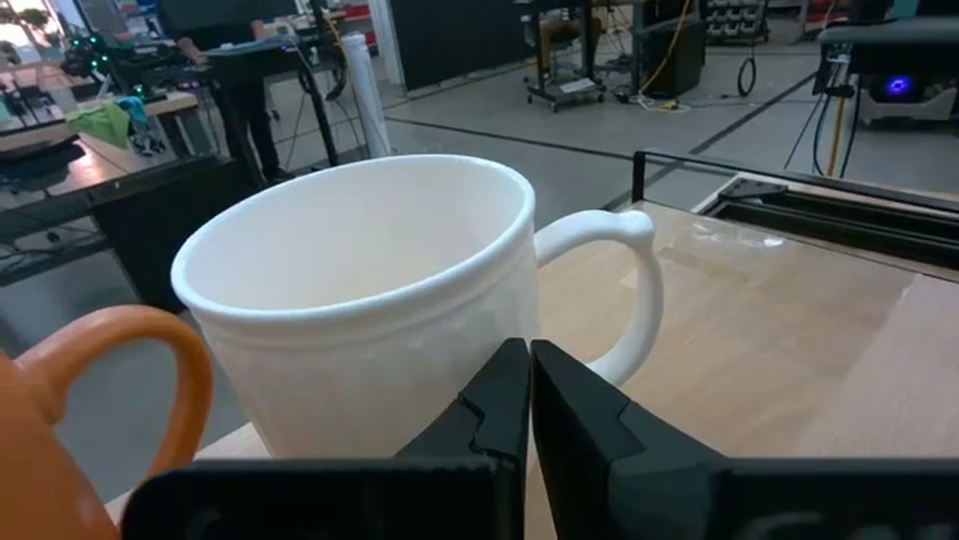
**Hey, if someone wanted to slide the plain white mug @ 354,282 so it lines up with the gripper, would they push it right or left in the photo?**
right

**State whether the fingertips appear to the right or left of the orange mug @ 51,507 in the image.**
right

**To bring the orange mug @ 51,507 over to the plain white mug @ 354,282, does the robot need to move it down or up in the image?**
up

**Say the robot moves its gripper 9 centimetres forward in the direction it's pointing. Would the fingertips end up short of where they'd be level with the plain white mug @ 354,282?**
no

